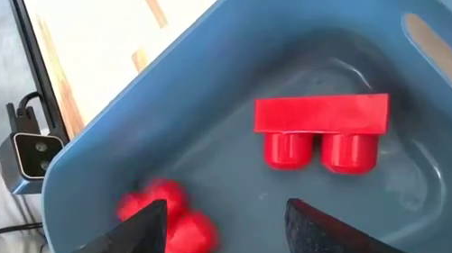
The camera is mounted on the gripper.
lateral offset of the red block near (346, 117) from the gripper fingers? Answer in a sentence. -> In the left-right direction, the red block near (346, 117) is displaced from the claw by 2.3 inches to the right.
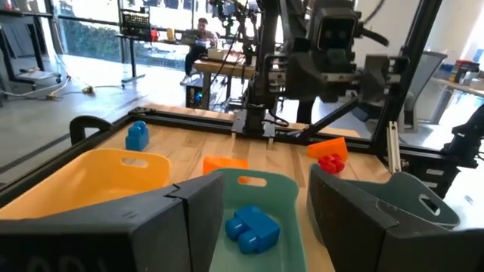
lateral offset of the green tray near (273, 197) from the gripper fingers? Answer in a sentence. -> In the left-right direction, the green tray near (273, 197) is displaced from the claw by 1.5 inches to the right.
